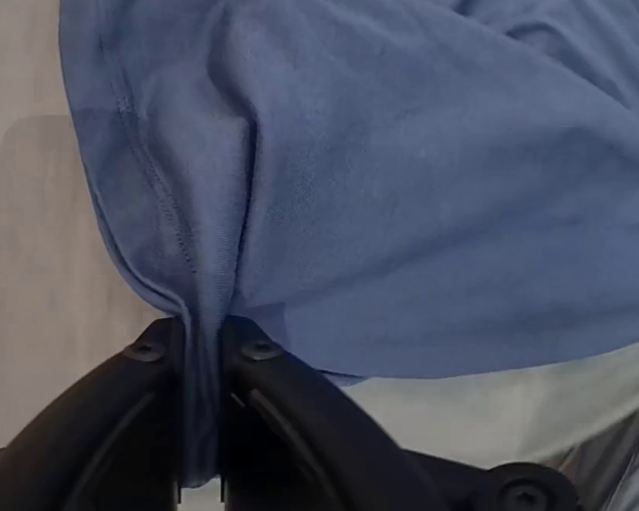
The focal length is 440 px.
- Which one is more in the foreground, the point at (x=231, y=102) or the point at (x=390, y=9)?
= point at (x=231, y=102)
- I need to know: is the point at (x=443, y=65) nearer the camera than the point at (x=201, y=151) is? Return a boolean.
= false
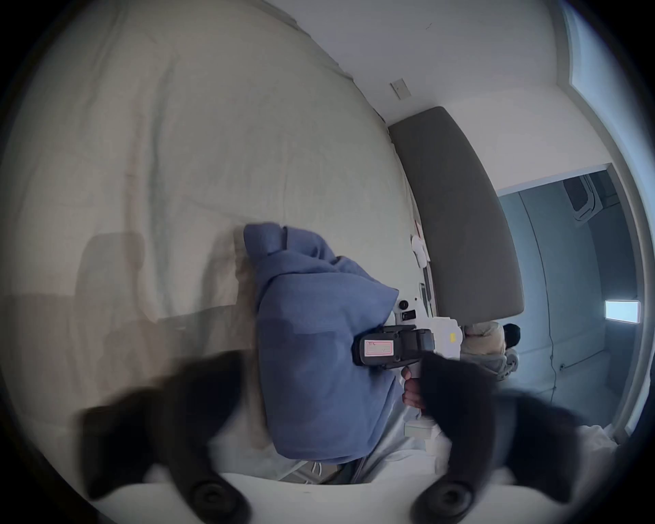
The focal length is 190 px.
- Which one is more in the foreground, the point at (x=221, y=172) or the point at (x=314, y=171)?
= point at (x=221, y=172)
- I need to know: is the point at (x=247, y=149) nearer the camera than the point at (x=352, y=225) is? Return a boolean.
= true
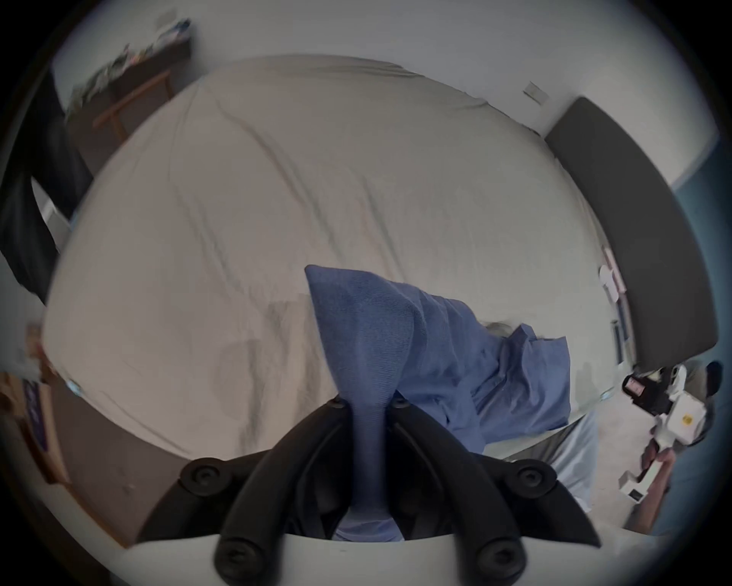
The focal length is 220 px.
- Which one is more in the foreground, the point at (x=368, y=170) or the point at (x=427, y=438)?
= point at (x=427, y=438)
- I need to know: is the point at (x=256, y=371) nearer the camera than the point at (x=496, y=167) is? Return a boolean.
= true
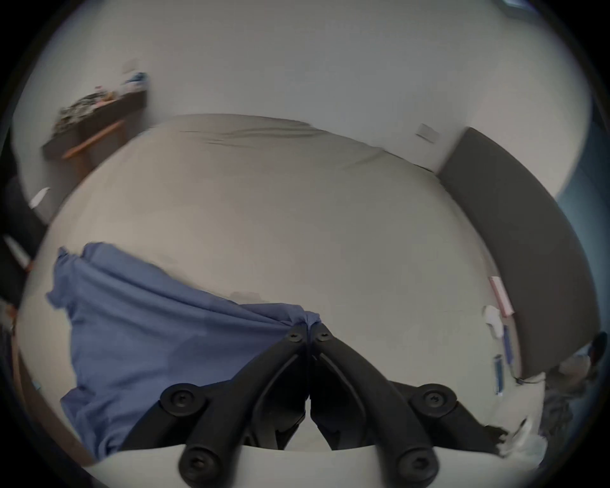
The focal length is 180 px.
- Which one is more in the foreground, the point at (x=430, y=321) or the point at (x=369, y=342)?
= point at (x=369, y=342)
